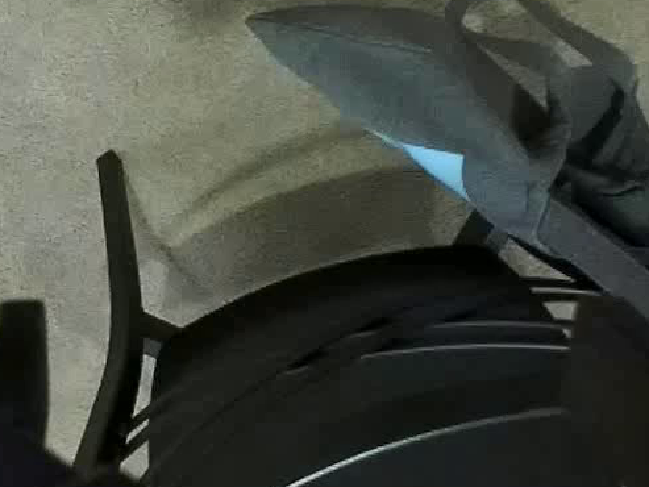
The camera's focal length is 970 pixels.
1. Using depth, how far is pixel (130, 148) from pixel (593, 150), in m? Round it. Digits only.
0.6
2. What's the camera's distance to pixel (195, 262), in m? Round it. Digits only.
1.4
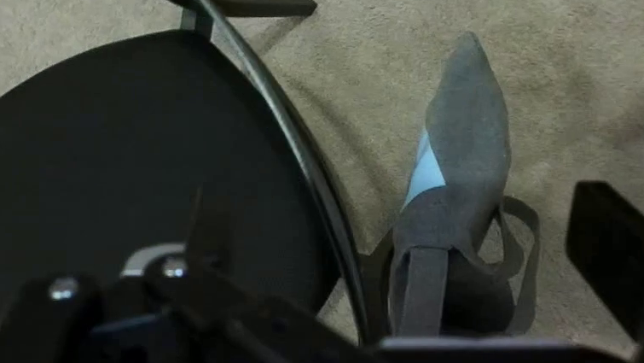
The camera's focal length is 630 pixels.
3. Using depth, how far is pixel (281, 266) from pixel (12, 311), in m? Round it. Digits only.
0.6
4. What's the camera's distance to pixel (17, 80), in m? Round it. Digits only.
1.2
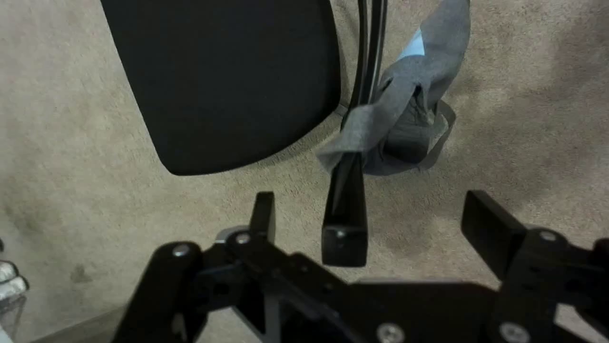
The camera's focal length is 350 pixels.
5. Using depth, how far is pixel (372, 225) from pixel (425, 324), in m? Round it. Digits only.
1.1
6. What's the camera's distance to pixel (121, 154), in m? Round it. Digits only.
1.4
